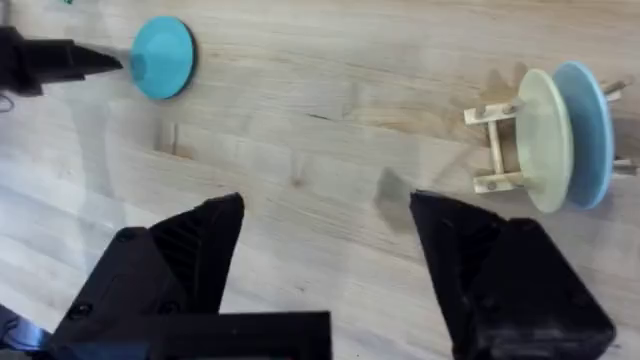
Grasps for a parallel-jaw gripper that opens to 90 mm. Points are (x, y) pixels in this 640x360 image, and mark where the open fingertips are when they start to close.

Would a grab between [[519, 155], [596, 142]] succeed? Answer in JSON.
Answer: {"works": true}

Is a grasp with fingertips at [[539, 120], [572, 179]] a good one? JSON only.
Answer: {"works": false, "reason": "finger_hits_object"}

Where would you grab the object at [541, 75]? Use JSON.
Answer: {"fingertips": [[464, 135], [594, 117]]}

